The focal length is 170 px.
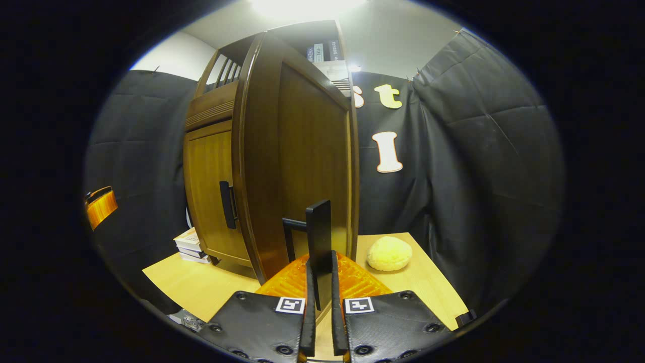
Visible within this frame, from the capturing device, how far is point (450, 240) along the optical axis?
0.662m

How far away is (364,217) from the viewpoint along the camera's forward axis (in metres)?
1.141

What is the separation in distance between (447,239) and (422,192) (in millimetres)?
415

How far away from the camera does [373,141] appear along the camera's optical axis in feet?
3.465

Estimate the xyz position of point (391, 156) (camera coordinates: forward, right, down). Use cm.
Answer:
(105.6, 47.4, -22.6)

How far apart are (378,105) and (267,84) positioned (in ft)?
3.886

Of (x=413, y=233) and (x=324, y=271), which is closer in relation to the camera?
(x=324, y=271)

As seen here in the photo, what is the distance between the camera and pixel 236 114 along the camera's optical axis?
0.331 ft

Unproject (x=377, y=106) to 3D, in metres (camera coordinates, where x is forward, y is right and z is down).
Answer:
(1.040, 0.400, -0.665)

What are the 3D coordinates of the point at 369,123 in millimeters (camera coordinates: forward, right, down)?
(1049, 322, -493)

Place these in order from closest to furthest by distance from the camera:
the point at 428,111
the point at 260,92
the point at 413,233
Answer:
the point at 260,92 < the point at 428,111 < the point at 413,233

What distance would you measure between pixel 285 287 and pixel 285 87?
19.1 cm

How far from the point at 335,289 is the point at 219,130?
485 millimetres

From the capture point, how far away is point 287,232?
0.143 metres

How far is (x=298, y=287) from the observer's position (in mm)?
79

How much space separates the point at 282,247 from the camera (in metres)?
0.142

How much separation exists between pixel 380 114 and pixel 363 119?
147 mm

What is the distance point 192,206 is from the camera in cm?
42.5

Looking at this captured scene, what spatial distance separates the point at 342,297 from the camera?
0.225 ft

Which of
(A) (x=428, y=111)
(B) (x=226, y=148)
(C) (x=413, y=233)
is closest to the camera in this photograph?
(B) (x=226, y=148)

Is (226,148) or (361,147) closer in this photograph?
(226,148)

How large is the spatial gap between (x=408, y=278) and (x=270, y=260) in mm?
568

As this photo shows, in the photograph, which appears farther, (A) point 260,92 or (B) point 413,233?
(B) point 413,233
